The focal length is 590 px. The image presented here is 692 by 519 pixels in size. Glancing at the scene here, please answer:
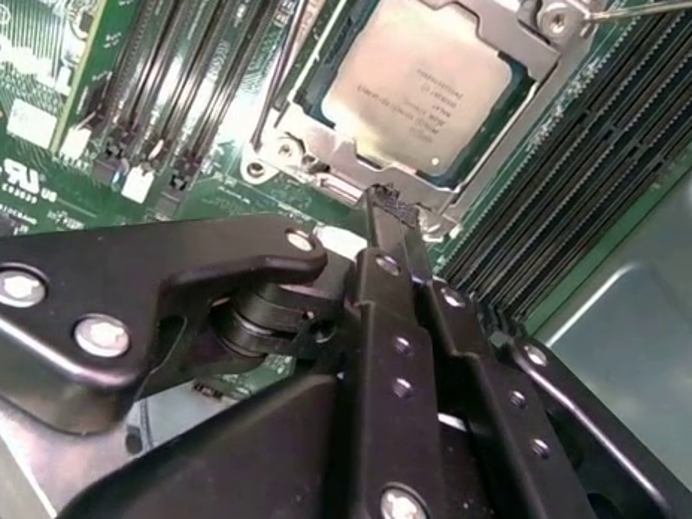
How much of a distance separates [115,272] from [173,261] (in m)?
0.010

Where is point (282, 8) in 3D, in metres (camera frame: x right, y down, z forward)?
(-0.017, -0.068, 0.160)

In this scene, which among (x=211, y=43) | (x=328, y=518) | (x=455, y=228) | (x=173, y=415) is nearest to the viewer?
(x=328, y=518)

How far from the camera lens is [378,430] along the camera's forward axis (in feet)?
0.240

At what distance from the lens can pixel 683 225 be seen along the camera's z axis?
0.599 ft

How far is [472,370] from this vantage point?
0.331 feet

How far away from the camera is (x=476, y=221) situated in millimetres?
194

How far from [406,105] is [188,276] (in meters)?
0.100

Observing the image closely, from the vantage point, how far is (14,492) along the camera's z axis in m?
0.065

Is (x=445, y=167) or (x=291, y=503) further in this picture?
(x=445, y=167)

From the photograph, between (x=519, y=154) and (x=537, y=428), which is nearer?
(x=537, y=428)

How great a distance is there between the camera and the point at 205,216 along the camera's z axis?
196 mm

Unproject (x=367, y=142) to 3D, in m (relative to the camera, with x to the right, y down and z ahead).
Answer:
(0.006, -0.034, 0.174)

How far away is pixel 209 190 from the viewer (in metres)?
0.190

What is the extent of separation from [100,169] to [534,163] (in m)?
0.129

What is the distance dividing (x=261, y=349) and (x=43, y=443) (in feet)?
0.155

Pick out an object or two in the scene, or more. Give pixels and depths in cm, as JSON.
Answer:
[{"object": "cpu cover", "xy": [560, 27], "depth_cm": 16.0}]

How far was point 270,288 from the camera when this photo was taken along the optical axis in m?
0.107
